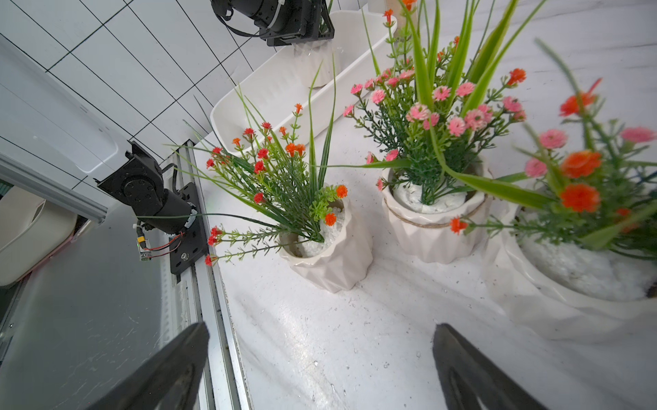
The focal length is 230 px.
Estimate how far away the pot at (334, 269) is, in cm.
22.1
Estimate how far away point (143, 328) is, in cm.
35.1
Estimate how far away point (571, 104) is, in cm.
8.5
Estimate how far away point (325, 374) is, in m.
0.221
